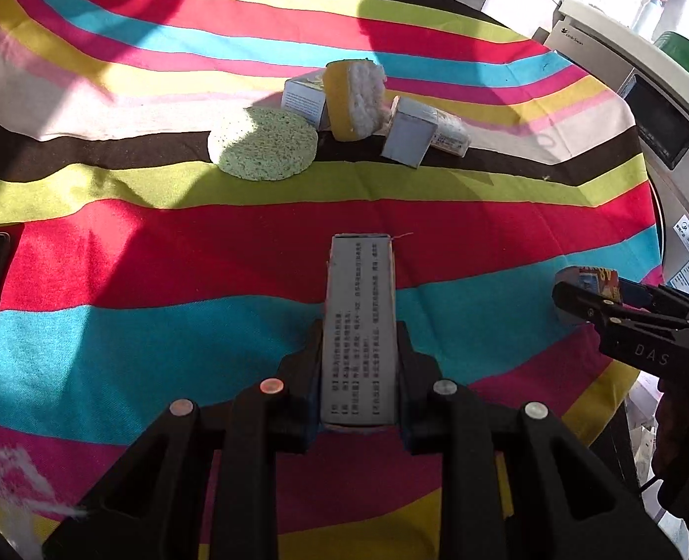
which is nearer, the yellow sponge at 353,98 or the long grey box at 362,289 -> the long grey box
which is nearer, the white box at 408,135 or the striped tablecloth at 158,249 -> the striped tablecloth
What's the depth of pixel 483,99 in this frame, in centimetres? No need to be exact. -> roughly 36 centimetres
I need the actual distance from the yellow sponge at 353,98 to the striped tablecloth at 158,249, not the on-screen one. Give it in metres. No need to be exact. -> roughly 0.16 metres
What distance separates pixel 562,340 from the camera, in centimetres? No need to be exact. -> roughly 17 centimetres
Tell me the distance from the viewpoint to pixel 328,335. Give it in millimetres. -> roughly 106 millimetres
